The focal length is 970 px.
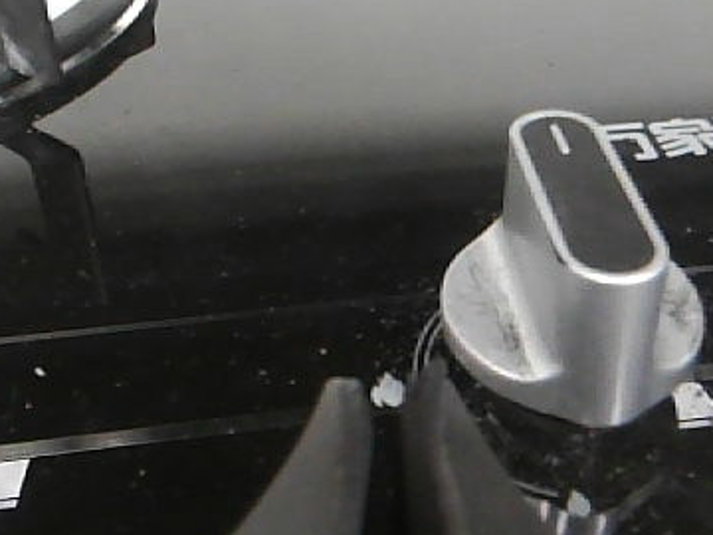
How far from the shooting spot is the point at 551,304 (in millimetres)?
141

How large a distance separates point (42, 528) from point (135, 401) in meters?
0.03

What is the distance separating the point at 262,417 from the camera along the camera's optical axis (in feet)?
0.55

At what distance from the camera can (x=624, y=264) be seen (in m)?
0.13

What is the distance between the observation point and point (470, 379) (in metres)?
0.16

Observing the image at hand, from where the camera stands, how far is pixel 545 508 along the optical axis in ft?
0.48

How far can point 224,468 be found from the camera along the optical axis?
15.8 cm

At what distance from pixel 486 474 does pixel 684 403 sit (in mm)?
90

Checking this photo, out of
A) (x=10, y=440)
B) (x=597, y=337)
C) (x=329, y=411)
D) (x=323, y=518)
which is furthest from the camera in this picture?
(x=10, y=440)

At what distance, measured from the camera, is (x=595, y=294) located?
5.19 inches

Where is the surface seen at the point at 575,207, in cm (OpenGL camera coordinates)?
(3.2, 0.9, -14.1)

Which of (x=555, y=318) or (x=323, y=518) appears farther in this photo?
(x=555, y=318)

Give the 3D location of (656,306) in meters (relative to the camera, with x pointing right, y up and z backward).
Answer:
(0.041, -0.005, -0.134)

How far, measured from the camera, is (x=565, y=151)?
15.2cm

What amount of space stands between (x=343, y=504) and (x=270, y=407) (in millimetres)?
85

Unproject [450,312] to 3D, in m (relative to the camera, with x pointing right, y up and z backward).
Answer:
(0.015, -0.007, -0.160)

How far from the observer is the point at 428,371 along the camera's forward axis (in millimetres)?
112

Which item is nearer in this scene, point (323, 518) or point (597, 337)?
point (323, 518)

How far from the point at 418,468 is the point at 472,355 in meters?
0.06

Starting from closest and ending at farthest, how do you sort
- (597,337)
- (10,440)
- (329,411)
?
(329,411) → (597,337) → (10,440)

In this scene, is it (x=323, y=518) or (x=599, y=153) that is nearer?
(x=323, y=518)

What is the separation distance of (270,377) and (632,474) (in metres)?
0.06

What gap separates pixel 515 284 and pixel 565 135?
0.03 m
